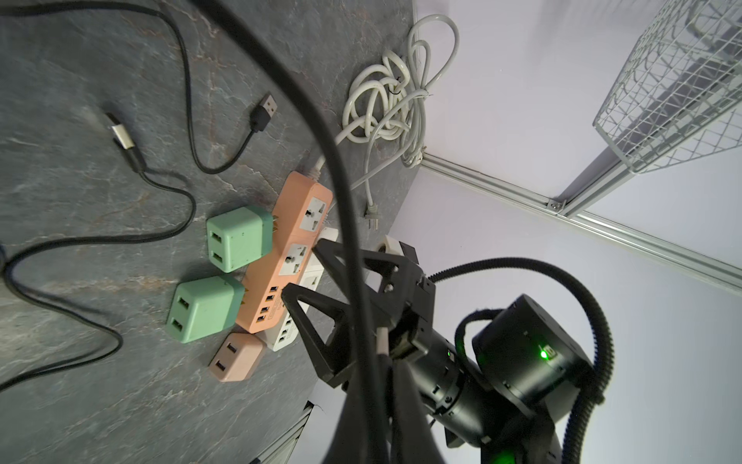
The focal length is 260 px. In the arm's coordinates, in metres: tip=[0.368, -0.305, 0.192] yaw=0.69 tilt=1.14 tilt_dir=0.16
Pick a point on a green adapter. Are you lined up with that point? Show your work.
Green adapter: pixel (238, 231)
Where the gripper would land, going straight down: (97, 203)
Gap right in the picture: about 0.043 m
Gap up in the picture: about -0.060 m
Picture right, in the arm's axes = (cos(yaw), sin(yaw)) = (cos(0.69), sin(0.69)) = (0.771, 0.637)
Picture up, in the arm's axes = (-sin(yaw), cos(yaw)) = (-0.637, 0.771)
Move = gap right * picture right + gap up * picture up = 0.043 * (0.771, 0.637) + (-0.060) * (-0.637, 0.771) = (0.071, -0.019) m
Goal = tip + move = (0.368, -0.305) + (0.071, -0.019) = (0.439, -0.324) m
Distance to move = sqrt(0.071^2 + (-0.019)^2) = 0.073 m
Lined up (within 0.02 m)? 0.073 >= 0.02, so no
